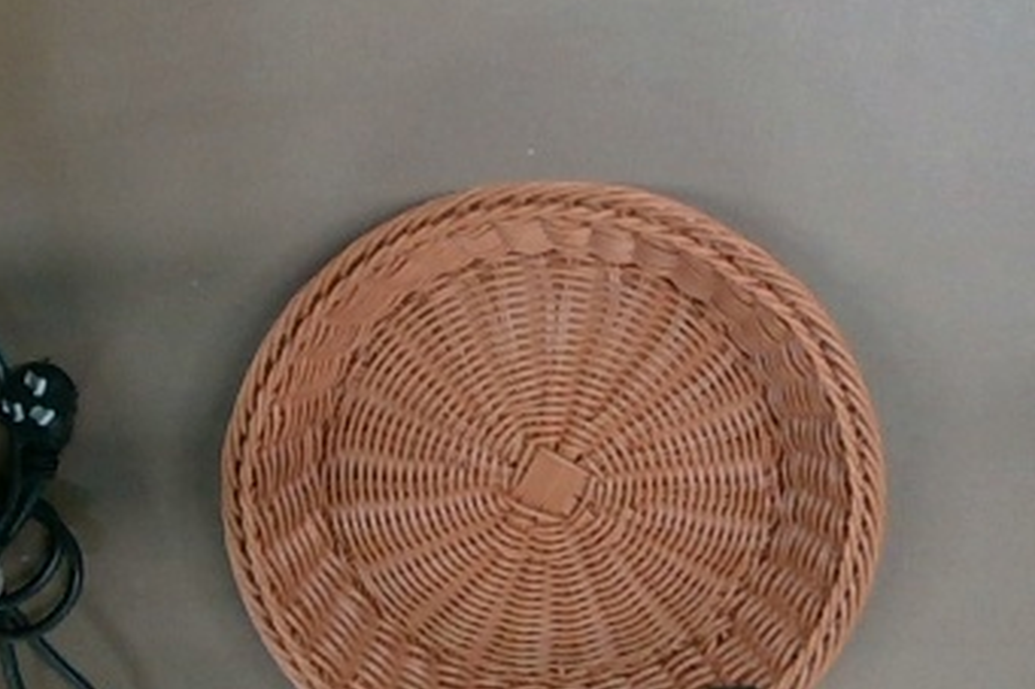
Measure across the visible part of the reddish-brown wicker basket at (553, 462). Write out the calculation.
Actual size ≈ 28.8 cm
Opposite edges: (226, 491), (881, 491)
Size in pixels = 881 − 226 = 655 px
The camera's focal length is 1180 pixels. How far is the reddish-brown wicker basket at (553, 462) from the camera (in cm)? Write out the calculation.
Distance = focal length × actual size ÷ size in pixels = 1180 × 28.8 ÷ 655 = 51.9 cm
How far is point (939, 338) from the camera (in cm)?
55.4
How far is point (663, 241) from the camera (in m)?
0.492
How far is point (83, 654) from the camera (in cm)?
60.3
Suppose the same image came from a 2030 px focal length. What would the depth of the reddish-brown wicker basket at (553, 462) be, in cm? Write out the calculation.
Distance = focal length × actual size ÷ size in pixels = 2030 × 28.8 ÷ 655 = 89.3 cm
